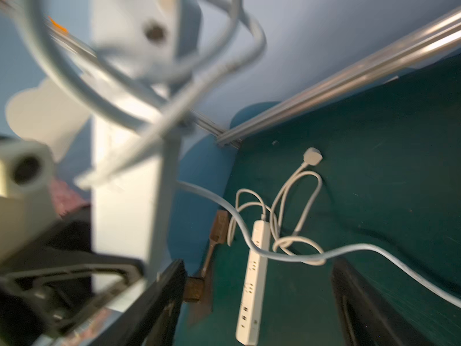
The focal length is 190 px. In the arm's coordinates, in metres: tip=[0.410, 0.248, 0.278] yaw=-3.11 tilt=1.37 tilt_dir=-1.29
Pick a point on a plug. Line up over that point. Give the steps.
Plug: pixel (312, 155)
Where the gripper would land: (440, 329)
Error right in the picture ≈ -0.066 m
Error up in the picture ≈ 0.287 m
Picture right, in the arm's axes = (cos(yaw), sin(yaw)) = (cos(-3.11), sin(-3.11)) = (-1.000, -0.032)
Picture up, in the arm's axes = (-sin(yaw), cos(yaw)) = (0.032, -1.000)
Move = error right * picture right + error up * picture up = -0.066 * (-1.000, -0.032) + 0.287 * (0.032, -1.000) = (0.075, -0.285) m
New position = tip + move = (0.410, 0.248) + (0.075, -0.285) = (0.485, -0.037) m
Length of the move = sqrt(0.075^2 + (-0.285)^2) = 0.295 m
Lined up before the move (within 0.02 m)? 0.295 >= 0.02, so no
